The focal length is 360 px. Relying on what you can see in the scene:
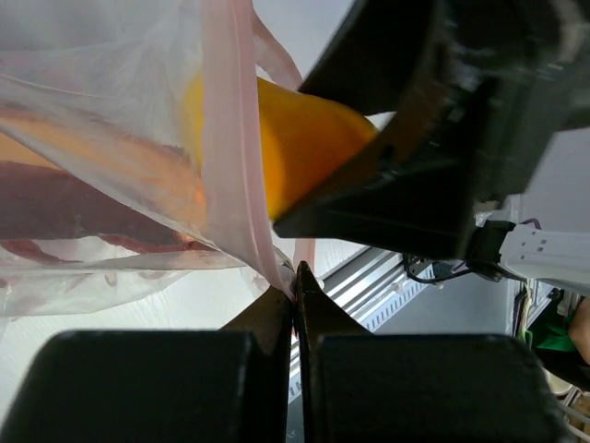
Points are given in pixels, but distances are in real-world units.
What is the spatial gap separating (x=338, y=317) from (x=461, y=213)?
64mm

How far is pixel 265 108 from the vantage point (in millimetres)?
148

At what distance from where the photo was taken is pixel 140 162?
0.250 metres

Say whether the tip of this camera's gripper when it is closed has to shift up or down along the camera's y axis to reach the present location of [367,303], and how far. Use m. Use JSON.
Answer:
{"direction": "down", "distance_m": 0.111}

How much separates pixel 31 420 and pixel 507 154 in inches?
4.71

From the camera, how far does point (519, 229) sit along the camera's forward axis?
19.07 inches

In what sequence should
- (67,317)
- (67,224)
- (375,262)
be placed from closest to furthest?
(67,224) → (67,317) → (375,262)

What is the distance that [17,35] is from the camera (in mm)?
244

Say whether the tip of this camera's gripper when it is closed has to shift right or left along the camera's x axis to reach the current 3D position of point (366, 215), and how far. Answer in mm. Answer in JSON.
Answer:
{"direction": "right", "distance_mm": 29}

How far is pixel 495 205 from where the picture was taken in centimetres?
12.3

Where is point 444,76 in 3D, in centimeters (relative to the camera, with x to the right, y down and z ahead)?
(3.7, -3.6, 9.0)

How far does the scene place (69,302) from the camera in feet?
1.006

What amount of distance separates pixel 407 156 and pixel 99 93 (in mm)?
266

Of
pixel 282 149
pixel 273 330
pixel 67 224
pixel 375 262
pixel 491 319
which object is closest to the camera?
pixel 273 330

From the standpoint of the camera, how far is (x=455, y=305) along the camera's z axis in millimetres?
732

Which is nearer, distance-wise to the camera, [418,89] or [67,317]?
[418,89]

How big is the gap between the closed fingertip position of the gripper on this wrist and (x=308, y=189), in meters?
0.031

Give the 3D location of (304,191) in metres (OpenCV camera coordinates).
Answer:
(0.003, -0.011, 0.152)

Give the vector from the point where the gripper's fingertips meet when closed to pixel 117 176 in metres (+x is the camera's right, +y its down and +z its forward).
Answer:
(-0.121, -0.047, 0.100)

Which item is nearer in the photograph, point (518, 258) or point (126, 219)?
point (126, 219)

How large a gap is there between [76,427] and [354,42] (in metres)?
0.161

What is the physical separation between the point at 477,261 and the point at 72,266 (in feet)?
1.681

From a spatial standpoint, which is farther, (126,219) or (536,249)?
(536,249)

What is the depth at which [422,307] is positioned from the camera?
0.656 meters

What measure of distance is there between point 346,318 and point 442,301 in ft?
2.207

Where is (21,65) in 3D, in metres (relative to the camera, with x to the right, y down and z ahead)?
(-0.190, -0.105, 0.251)

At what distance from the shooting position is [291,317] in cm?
9.0
